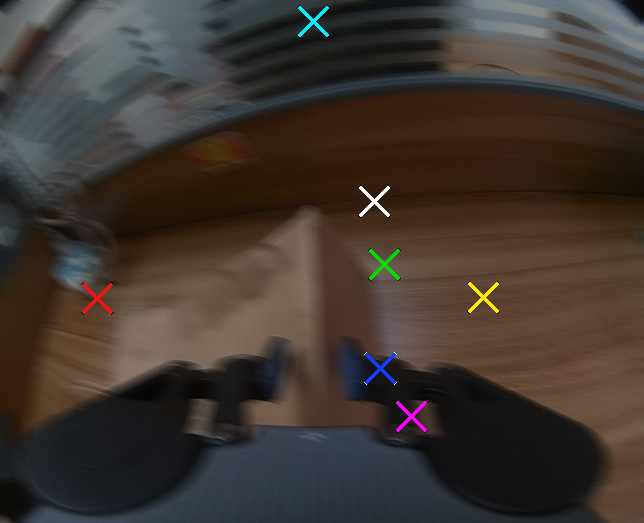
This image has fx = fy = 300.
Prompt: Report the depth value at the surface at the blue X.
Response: 0.10 m.

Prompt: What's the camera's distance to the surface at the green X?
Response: 0.28 m.

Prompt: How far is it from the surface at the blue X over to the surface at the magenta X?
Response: 0.03 m.

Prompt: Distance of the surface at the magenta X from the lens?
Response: 0.06 m.

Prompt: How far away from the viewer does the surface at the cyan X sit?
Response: 0.17 m.

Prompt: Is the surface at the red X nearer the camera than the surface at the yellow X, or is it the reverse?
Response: The surface at the yellow X.

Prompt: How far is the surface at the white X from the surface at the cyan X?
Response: 0.20 m.

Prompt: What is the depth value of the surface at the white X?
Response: 0.32 m.

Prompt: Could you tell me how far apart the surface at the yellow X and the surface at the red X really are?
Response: 0.54 m.

